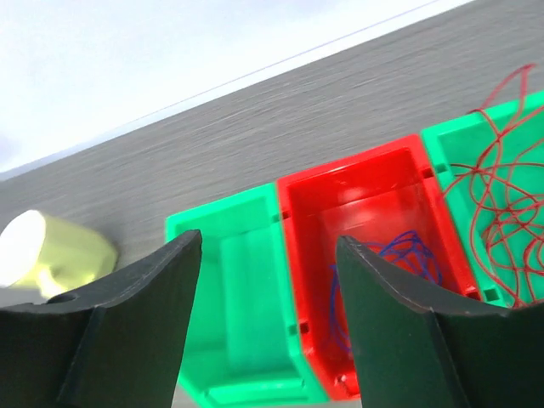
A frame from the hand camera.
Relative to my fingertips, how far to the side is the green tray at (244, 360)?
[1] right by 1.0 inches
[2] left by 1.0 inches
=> 2
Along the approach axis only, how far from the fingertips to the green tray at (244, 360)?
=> 0.4 inches
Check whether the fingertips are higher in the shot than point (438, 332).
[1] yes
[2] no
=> 1
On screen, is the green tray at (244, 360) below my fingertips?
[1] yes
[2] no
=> 1
